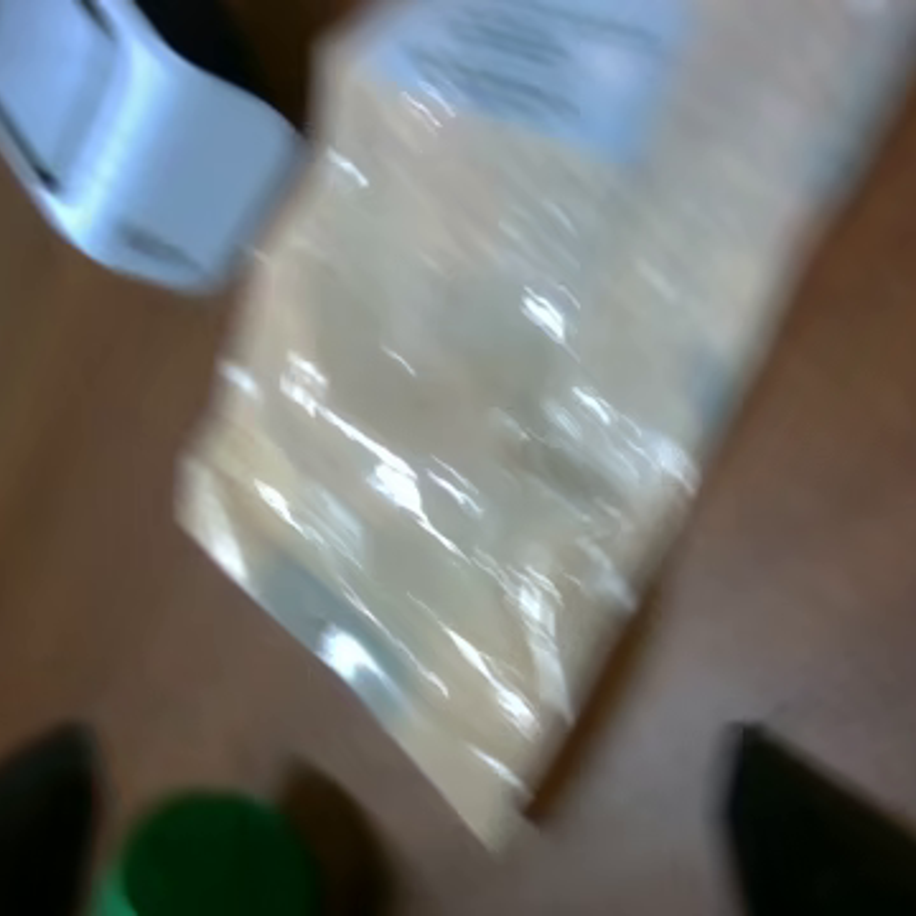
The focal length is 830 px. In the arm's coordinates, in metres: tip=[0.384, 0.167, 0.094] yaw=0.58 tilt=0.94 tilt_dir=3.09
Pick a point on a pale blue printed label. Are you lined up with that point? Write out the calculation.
Pale blue printed label: at (550, 64)
Where the gripper would land, going straight down: (796, 655)
Offset right in the image ~ -0.052 m
Offset up in the image ~ 0.140 m
Image right, in the arm's axes = (cos(yaw), sin(yaw)) = (cos(0.58), sin(0.58)) = (0.836, 0.548)
Image up, in the arm's axes = (-sin(yaw), cos(yaw)) = (-0.548, 0.836)
Move = offset right * image right + offset up * image up = -0.052 * (0.836, 0.548) + 0.140 * (-0.548, 0.836) = (-0.120, 0.089) m
Target = tip + move = (0.384, 0.167) + (-0.120, 0.089) = (0.264, 0.256) m
Distance to move = sqrt((-0.120)**2 + 0.089**2) = 0.149 m
Lined up (within 0.02 m)? 0.149 >= 0.02, so no
